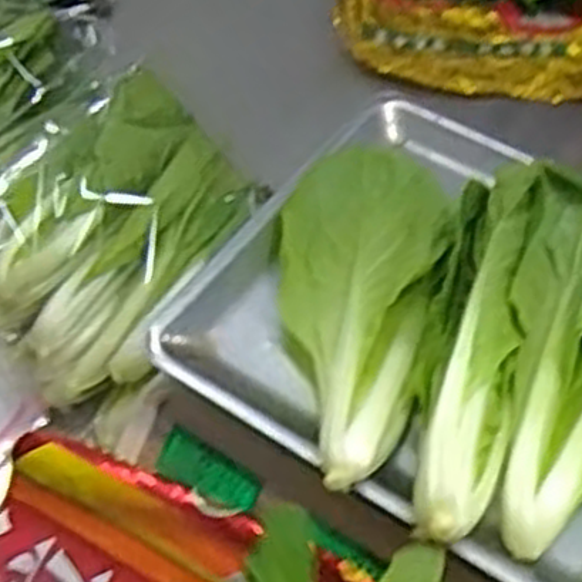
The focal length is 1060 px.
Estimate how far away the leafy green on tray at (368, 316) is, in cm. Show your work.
Edge pixels: (370, 144), (348, 489)
True size: about 18.0 cm
Apparent size = sqrt((370 - 348)^2 + (489 - 144)^2) = 346 px
Depth = focal length * true size / apparent size = 1060 * 18.0 / 346 = 55.1 cm
